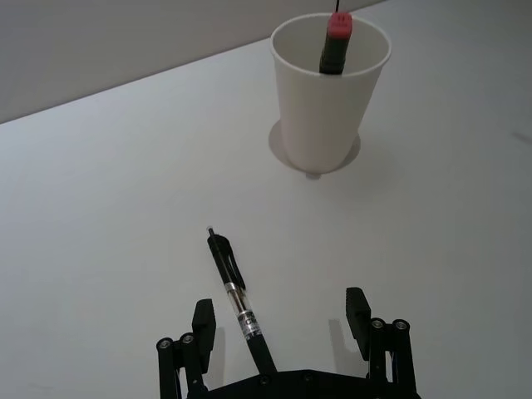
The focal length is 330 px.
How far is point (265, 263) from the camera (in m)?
0.254
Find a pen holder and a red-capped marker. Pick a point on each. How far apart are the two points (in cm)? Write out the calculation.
Pen holder: pixel (330, 95), depth ~ 22.6 cm
Red-capped marker: pixel (337, 42), depth ~ 18.4 cm
Difference in the image plane ~ 1.8 cm
Depth difference = 22.6 - 18.4 = 4.2 cm
Total distance = sqrt(difference in the image plane**2 + depth difference**2) = sqrt(1.8**2 + 4.2**2) = 4.6 cm
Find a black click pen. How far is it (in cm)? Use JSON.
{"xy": [237, 300], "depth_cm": 23.0}
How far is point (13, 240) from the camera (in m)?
0.254
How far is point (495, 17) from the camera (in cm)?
52.0
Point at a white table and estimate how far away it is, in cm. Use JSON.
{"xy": [100, 184], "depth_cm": 29.3}
